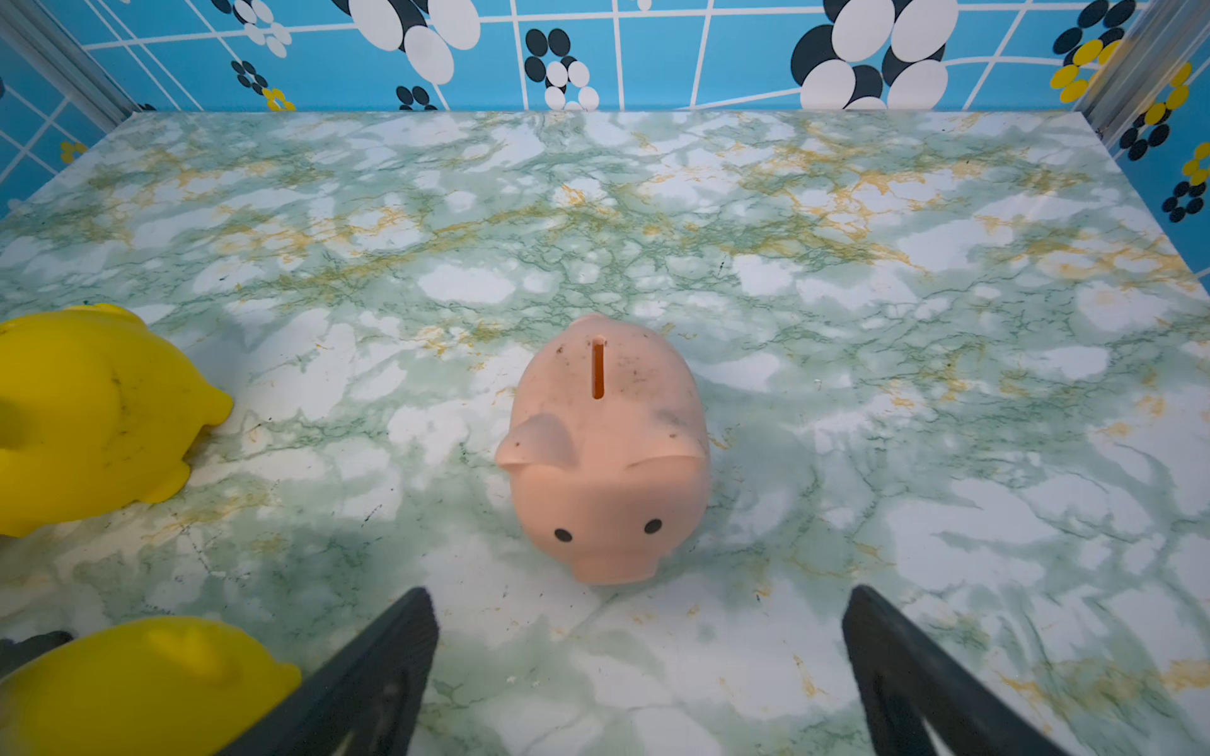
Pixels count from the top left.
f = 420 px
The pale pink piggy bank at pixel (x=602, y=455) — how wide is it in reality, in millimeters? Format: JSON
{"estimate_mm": 98}

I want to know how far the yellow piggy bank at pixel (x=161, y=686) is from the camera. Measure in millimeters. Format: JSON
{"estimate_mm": 160}

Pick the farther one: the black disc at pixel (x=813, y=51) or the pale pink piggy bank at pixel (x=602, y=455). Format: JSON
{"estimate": "black disc"}

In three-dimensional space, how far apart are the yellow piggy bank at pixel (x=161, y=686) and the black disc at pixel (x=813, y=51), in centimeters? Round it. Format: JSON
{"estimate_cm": 61}

